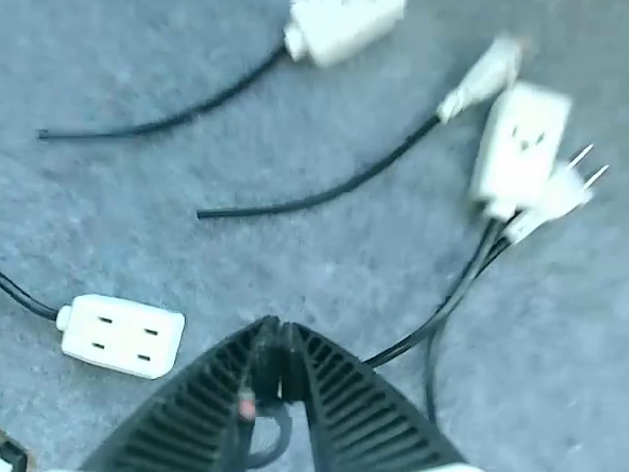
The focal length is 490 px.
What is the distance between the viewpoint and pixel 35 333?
238mm

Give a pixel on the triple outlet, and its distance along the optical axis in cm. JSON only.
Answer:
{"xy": [123, 334], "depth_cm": 21.8}

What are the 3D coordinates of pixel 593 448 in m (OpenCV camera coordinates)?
(0.128, 0.098, 0.221)

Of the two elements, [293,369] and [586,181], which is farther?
[586,181]

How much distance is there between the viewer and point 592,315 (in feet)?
0.739

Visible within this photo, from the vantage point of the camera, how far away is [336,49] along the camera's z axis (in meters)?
0.226

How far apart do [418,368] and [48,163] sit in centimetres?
20.5

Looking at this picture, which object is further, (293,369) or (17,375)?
(17,375)

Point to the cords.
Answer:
[447,302]

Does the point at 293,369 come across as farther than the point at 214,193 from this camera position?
No

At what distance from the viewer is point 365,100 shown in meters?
0.235

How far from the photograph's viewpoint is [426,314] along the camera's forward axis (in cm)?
22.9

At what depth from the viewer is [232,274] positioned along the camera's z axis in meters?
0.235

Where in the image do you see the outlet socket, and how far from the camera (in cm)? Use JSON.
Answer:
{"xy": [522, 137], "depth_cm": 21.1}

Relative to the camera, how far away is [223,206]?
0.775 feet

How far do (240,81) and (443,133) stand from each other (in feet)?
0.329

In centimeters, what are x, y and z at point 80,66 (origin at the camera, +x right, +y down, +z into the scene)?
(-11.4, -8.3, 24.2)

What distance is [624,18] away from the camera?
23.0cm

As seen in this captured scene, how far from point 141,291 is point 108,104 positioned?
9.2 centimetres

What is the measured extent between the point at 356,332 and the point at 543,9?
0.176m
